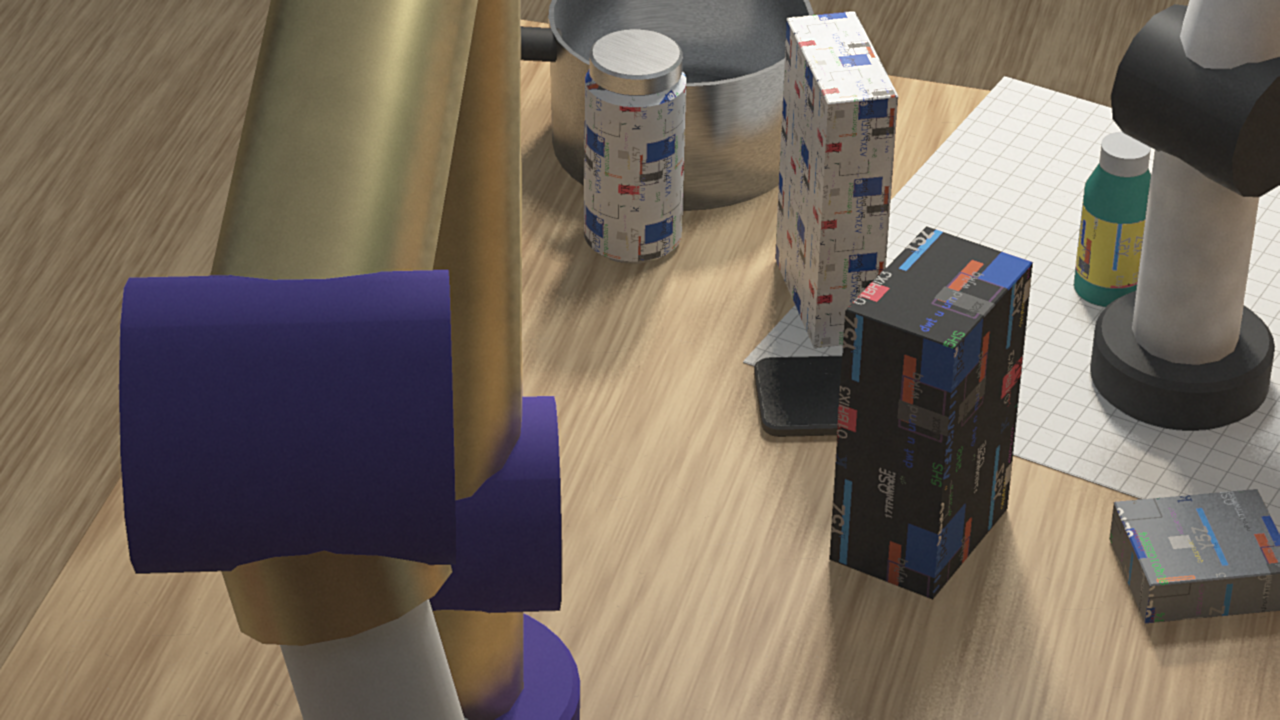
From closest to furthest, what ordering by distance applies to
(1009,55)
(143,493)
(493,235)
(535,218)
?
(143,493)
(493,235)
(535,218)
(1009,55)

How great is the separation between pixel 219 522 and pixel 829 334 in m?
0.903

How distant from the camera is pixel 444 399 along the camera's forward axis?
1.192 meters

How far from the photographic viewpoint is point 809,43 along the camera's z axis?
6.605ft

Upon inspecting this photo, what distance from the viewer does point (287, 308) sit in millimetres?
1207

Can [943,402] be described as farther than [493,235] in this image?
Yes

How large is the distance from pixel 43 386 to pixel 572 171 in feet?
4.570

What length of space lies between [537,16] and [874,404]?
2.305 meters

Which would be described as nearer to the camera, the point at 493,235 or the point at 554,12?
the point at 493,235

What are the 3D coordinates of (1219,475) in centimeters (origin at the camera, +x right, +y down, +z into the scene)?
(33.3, 6.6, 197.3)

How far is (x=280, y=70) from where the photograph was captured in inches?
51.27

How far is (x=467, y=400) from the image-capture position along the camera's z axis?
161.8cm

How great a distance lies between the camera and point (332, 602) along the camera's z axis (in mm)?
1222

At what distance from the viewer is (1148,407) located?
199.9cm

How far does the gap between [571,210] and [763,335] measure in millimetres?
178

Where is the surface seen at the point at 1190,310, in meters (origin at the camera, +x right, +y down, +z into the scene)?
(0.317, -0.029, 1.978)

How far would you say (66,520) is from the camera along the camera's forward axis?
330.4 centimetres
